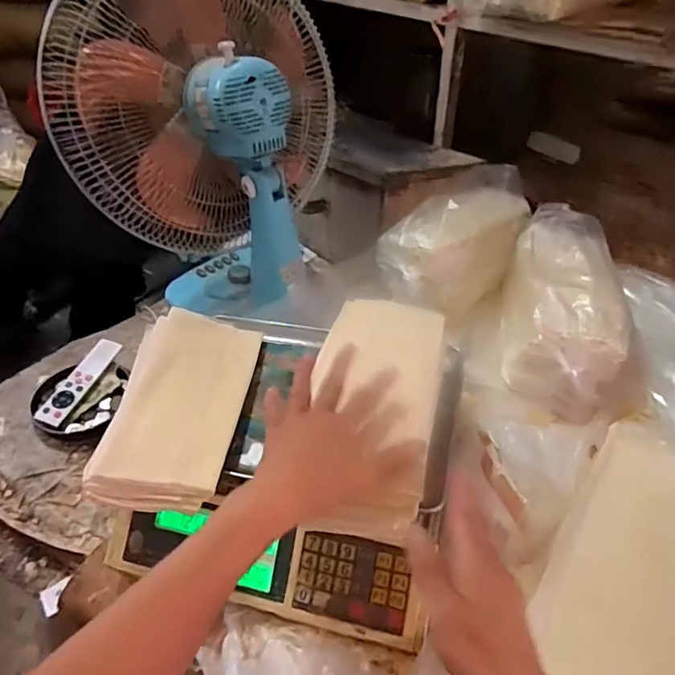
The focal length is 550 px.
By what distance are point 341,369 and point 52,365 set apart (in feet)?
1.890

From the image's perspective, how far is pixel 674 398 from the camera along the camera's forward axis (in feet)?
2.365

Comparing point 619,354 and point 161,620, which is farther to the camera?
point 619,354

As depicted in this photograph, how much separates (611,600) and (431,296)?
431 mm

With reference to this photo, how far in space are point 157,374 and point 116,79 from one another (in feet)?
1.322

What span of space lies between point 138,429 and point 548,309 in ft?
1.675

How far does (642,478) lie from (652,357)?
0.283 meters

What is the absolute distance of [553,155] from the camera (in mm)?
1337

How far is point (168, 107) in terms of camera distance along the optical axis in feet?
2.502

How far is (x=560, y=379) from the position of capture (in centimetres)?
69.7

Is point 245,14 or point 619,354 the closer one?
point 619,354

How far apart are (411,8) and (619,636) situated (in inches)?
41.35

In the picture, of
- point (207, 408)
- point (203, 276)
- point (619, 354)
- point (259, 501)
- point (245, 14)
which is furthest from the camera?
point (203, 276)

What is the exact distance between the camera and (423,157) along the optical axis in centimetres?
104.7

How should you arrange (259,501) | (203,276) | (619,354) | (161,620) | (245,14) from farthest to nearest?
1. (203,276)
2. (245,14)
3. (619,354)
4. (259,501)
5. (161,620)

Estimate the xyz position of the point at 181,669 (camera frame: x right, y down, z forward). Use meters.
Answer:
(-0.095, 0.203, 0.333)

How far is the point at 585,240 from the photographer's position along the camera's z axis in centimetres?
78.0

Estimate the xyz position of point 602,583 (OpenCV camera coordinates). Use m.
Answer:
(0.253, 0.235, 0.521)

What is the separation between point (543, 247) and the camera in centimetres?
80.5

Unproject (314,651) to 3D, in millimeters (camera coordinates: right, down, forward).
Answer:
(-21, 293, 510)

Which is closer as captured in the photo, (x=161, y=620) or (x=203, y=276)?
(x=161, y=620)

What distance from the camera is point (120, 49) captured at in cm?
70.4

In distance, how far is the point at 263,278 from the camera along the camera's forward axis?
2.651 ft
